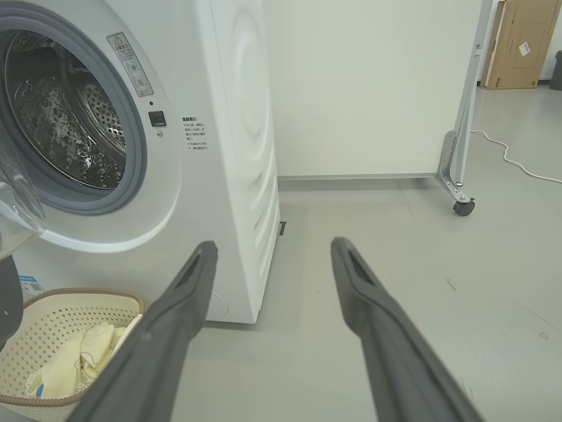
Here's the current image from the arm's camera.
camera-to-spot at pixel (131, 48) distance: 362 millimeters
true distance the spot at pixel (79, 162) to the pale cream-yellow clothes near (70, 363): 354 millimeters
the pale cream-yellow clothes near (70, 363) z distance from camera: 478 millimeters
the spot at pixel (141, 81) camera depth: 384 millimeters
